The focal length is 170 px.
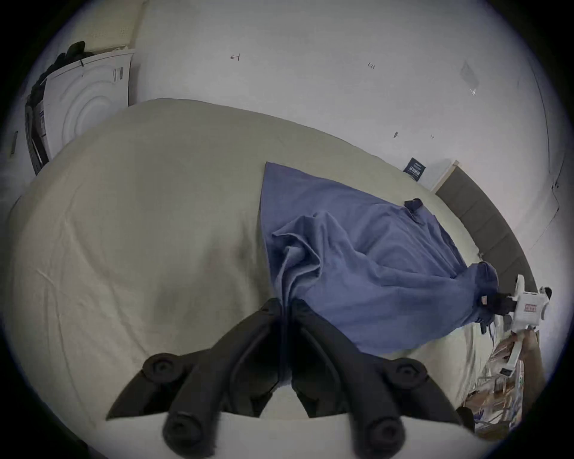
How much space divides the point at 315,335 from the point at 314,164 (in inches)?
16.80

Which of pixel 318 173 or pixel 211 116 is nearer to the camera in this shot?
pixel 318 173

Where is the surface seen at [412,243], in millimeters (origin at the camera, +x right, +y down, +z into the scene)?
(276, 28, 309)

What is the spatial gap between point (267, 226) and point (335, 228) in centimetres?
9.6

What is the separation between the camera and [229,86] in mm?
629

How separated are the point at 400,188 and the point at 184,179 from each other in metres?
0.733

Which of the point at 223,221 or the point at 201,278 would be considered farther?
the point at 223,221

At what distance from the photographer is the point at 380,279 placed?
0.215 m

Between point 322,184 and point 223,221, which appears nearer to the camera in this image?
point 223,221

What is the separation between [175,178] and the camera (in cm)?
23.5

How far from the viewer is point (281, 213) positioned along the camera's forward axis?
0.254 meters

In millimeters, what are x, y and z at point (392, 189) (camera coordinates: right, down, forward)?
(391, -153, 540)

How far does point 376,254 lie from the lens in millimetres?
247

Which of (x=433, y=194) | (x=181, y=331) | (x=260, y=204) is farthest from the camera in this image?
(x=433, y=194)

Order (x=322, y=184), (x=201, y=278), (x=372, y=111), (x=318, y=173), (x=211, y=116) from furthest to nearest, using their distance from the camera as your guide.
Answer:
(x=372, y=111) → (x=211, y=116) → (x=318, y=173) → (x=322, y=184) → (x=201, y=278)

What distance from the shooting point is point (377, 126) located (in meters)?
0.776

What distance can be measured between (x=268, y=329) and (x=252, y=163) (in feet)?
1.063

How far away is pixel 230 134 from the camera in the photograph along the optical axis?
1.318 feet

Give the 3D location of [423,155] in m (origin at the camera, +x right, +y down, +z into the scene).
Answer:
(0.962, -0.526, 0.868)

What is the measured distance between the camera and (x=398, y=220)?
345mm

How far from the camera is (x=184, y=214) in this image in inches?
7.90

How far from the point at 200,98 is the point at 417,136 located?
1.319 meters

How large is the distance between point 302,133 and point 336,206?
48.2cm
